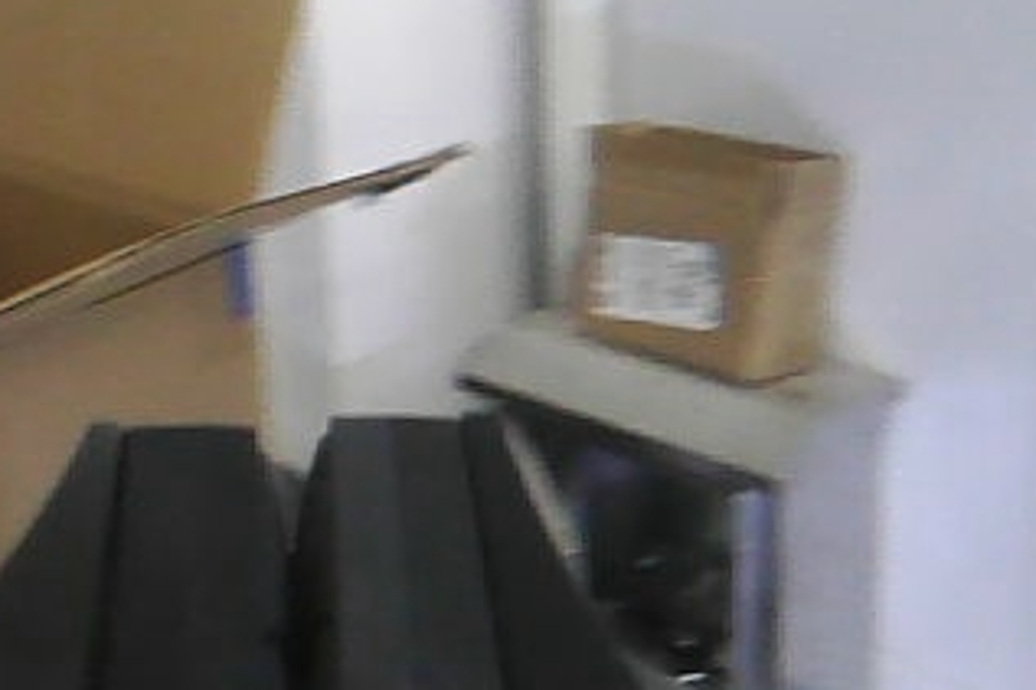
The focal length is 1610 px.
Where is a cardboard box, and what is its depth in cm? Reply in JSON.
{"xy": [707, 256], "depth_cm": 144.8}
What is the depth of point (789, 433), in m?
1.39
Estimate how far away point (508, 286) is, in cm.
185.6
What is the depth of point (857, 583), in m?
1.50
